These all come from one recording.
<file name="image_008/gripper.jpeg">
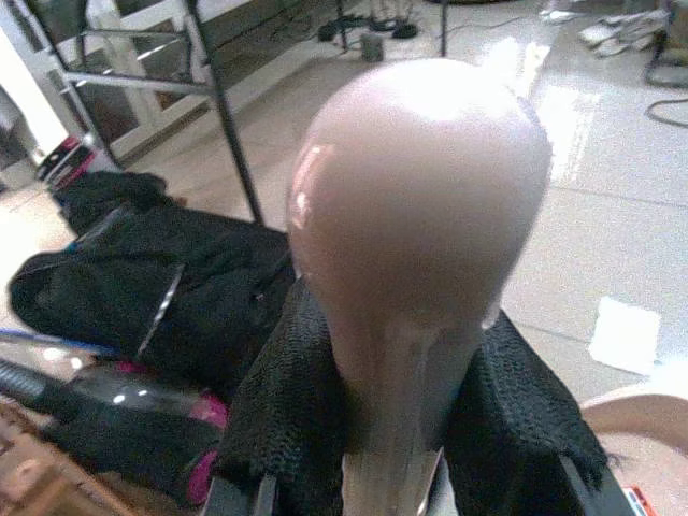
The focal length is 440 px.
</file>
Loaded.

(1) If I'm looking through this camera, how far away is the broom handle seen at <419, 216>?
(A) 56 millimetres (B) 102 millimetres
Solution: (A) 56 millimetres
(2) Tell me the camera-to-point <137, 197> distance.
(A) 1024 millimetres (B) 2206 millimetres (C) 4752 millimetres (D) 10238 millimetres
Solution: (A) 1024 millimetres
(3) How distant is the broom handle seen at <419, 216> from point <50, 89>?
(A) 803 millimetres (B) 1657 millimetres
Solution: (B) 1657 millimetres
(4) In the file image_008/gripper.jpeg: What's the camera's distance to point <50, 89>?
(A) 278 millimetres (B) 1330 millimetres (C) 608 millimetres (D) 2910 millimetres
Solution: (B) 1330 millimetres
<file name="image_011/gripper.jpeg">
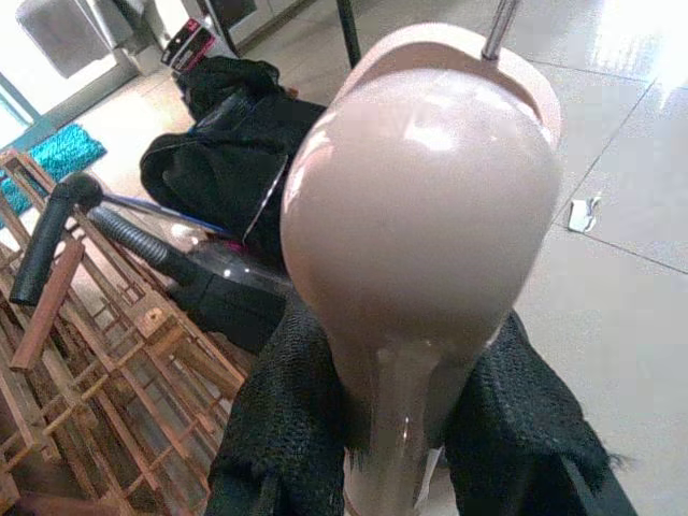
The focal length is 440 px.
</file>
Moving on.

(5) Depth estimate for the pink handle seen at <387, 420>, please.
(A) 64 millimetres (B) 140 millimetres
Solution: (A) 64 millimetres
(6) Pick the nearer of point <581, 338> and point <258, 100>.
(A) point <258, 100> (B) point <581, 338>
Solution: (B) point <581, 338>
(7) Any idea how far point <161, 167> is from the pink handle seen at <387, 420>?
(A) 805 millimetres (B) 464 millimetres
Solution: (A) 805 millimetres
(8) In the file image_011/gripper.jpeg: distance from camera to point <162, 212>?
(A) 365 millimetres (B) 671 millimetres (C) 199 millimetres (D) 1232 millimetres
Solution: (B) 671 millimetres
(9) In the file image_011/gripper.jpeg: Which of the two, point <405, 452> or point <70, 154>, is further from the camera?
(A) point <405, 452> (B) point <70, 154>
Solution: (B) point <70, 154>
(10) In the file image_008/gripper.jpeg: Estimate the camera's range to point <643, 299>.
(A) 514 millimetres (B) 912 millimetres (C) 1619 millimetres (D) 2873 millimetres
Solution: (B) 912 millimetres
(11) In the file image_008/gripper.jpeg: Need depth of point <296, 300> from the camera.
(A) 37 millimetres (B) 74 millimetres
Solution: (B) 74 millimetres
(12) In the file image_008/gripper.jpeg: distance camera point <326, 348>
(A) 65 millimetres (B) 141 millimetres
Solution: (A) 65 millimetres
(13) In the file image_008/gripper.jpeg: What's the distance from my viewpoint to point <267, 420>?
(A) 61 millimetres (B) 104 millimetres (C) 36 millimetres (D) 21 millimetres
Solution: (A) 61 millimetres
